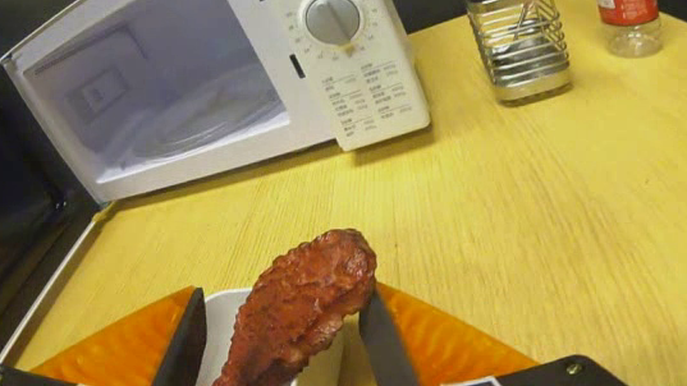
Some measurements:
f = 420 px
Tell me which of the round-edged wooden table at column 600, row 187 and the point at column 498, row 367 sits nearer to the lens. The point at column 498, row 367
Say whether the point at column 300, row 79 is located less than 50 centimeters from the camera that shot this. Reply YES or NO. YES
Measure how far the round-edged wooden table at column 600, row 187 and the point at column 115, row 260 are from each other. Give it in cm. 39.5 centimeters
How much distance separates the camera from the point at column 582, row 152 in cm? 24.0 centimeters
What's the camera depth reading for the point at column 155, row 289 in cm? 29.5 centimeters
